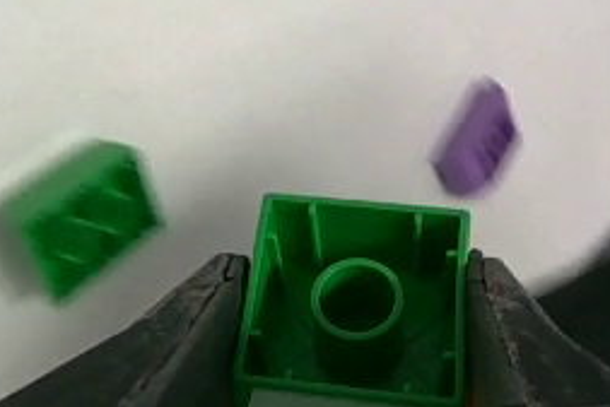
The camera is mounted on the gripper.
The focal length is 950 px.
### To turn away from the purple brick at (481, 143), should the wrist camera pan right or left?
left

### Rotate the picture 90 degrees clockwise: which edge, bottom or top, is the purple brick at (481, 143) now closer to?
bottom

